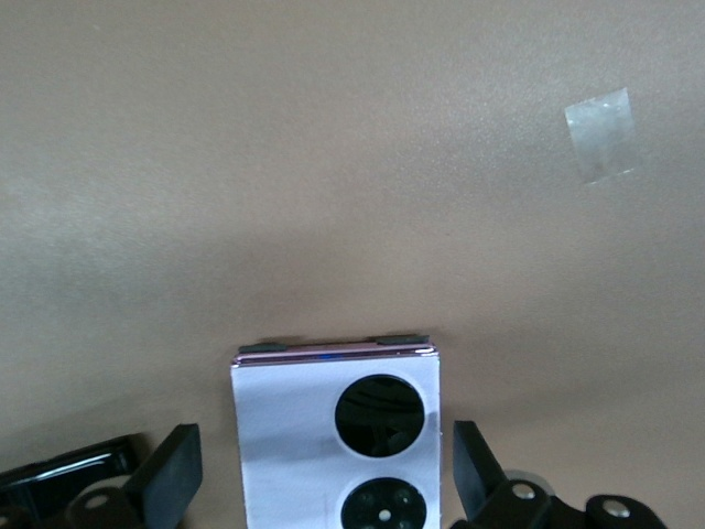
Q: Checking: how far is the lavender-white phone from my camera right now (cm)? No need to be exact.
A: about 15 cm
